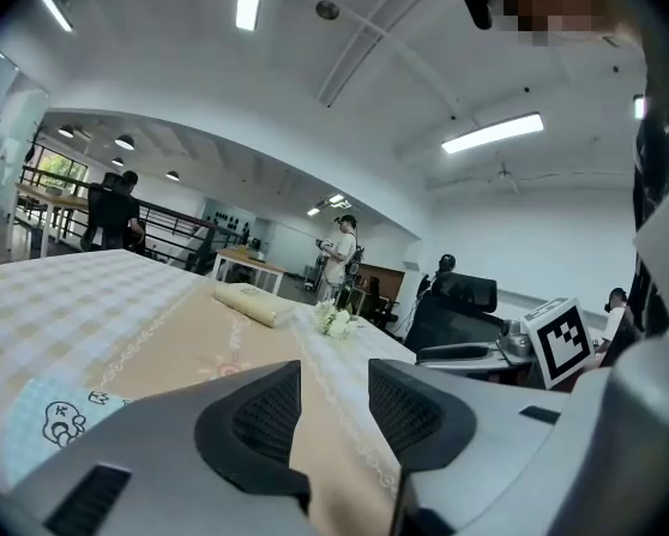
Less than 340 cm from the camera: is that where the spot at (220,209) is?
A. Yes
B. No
B
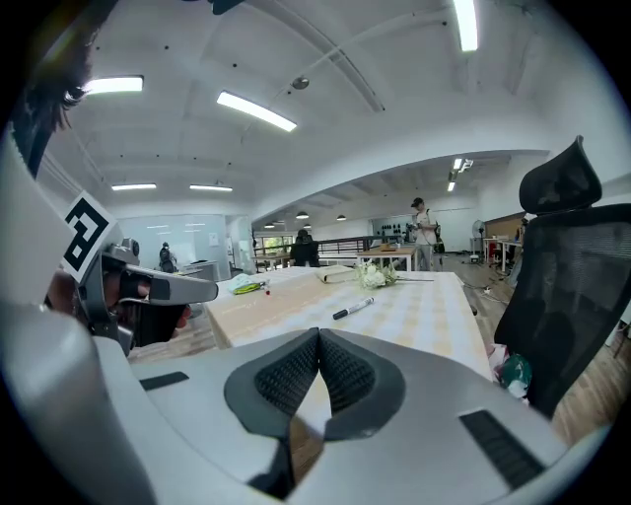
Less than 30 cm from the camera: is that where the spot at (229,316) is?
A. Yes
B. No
B
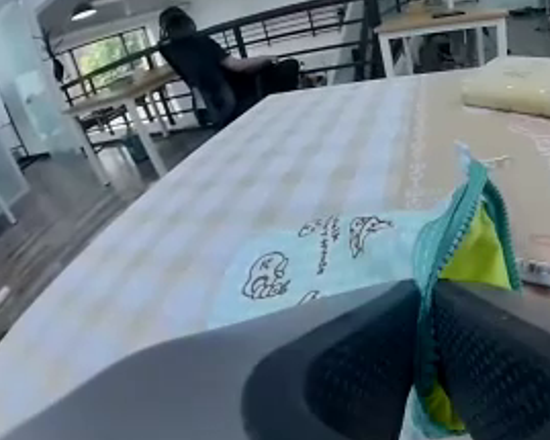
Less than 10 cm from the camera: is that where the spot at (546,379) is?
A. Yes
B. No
A
